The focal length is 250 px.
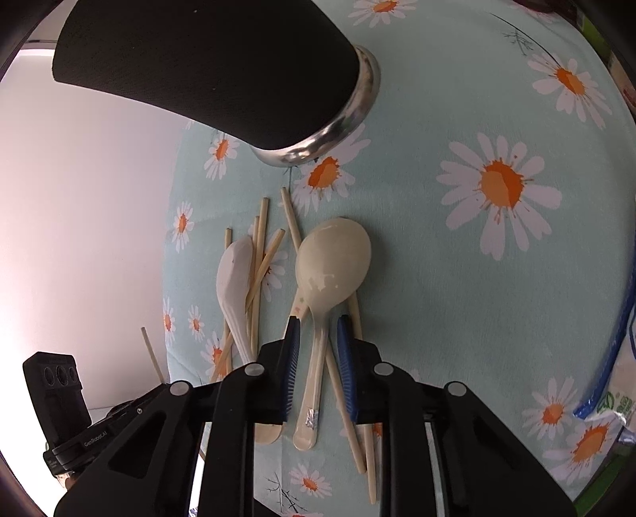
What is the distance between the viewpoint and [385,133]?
0.116m

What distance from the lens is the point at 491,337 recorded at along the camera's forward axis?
84 millimetres

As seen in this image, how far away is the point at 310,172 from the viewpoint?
0.145 m

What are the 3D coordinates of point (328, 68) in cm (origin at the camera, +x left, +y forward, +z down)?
(-0.7, 9.8, -10.2)

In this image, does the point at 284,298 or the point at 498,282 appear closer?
the point at 498,282

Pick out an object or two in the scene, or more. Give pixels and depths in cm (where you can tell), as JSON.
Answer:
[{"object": "chopstick", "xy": [338, 382]}, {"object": "beige spoon", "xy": [334, 259], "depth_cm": 11.2}, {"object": "blue-and-white packet", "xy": [608, 398]}]

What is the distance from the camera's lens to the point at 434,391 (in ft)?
0.234

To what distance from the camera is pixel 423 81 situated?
101 millimetres

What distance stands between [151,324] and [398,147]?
1.470 metres

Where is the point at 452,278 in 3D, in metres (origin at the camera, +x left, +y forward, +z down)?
(-0.061, 0.096, 0.006)

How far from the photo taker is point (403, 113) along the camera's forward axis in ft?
0.359

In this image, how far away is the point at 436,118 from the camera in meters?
0.099

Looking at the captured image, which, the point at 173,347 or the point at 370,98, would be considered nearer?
the point at 370,98

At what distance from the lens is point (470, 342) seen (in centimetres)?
8.9

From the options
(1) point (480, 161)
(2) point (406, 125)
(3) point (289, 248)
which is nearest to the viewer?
(1) point (480, 161)

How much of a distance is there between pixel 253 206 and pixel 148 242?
4.196ft

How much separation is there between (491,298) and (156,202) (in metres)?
1.466

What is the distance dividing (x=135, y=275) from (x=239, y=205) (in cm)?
126.4
